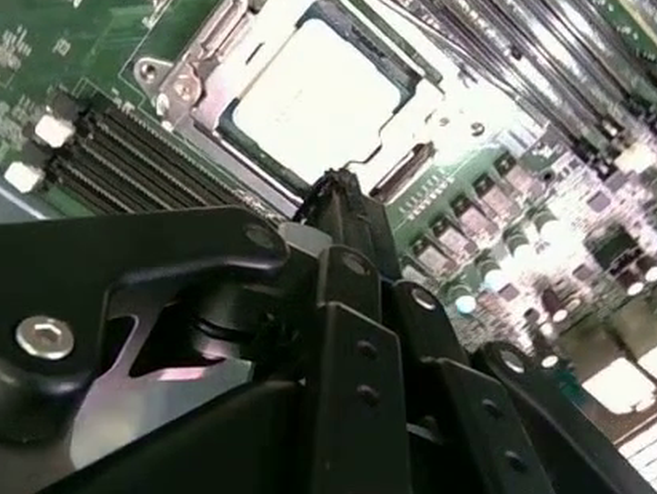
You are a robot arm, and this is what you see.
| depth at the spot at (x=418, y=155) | 21.6 cm |
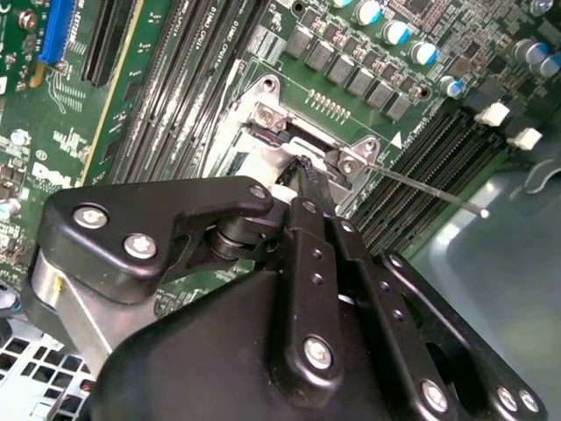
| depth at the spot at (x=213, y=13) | 13.9 cm |
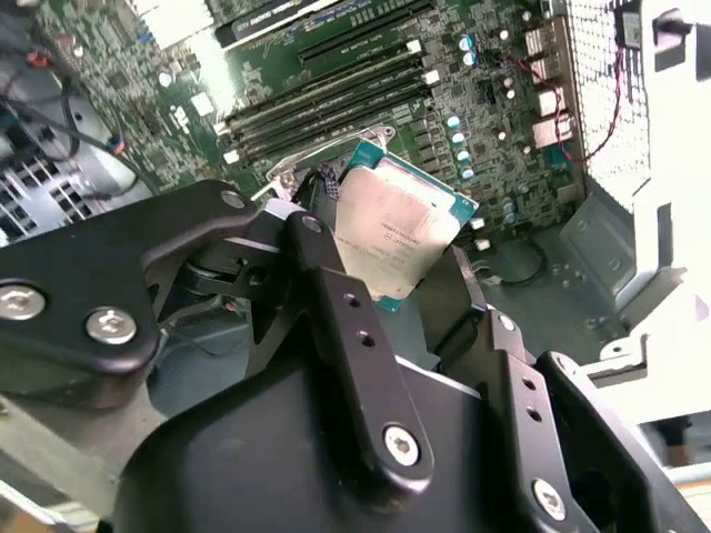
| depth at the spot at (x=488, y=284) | 33.2 cm |
